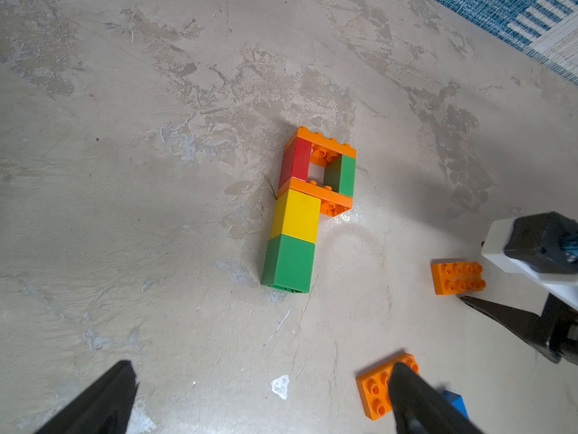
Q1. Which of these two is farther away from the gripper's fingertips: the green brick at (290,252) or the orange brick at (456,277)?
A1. The orange brick.

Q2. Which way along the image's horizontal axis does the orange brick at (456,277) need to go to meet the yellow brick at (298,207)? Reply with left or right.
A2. Left.

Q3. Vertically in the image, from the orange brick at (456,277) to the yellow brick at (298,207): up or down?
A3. Up.

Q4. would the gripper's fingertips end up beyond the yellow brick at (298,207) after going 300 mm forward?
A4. Yep.

